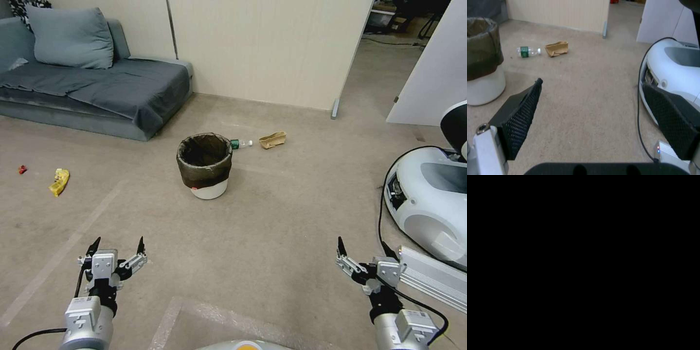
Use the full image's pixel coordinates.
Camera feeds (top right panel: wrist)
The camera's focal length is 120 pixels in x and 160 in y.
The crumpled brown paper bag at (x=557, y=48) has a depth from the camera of 98 centimeters.
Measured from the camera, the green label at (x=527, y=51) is 91 centimeters away.
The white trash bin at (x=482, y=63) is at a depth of 51 centimeters.
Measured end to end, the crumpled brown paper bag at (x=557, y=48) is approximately 19 centimeters.
